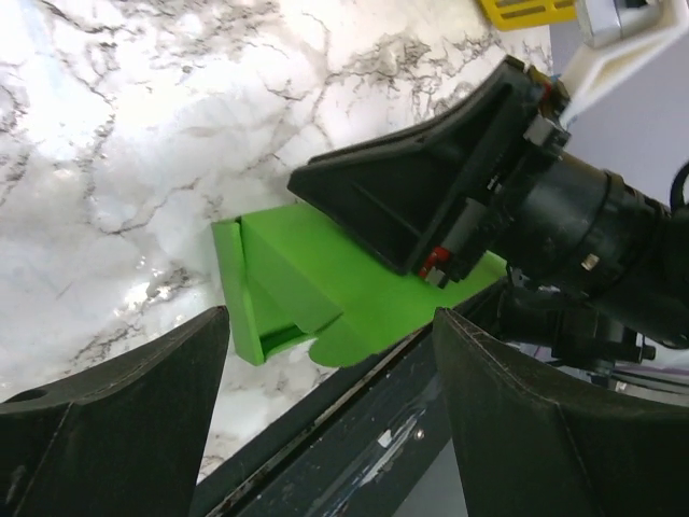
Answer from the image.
camera to the point at 293,260 distance pls
A rough figure will do.
~20 cm
Give me the direct distance from the point at 429,371 to the point at 308,443. A rough figure will do.
~15 cm
Any idea how far the point at 497,109 is from the point at 293,260? A rough figure will do.
~11 cm
Give an estimate of the distance between the point at 211,263 and the point at 346,449. A rough figure will do.
~19 cm
Between the point at 429,371 and the point at 211,263, which is nearer the lens?
the point at 211,263
Estimate the distance between the camera and the point at 497,109. A rough figure will do.
~16 cm
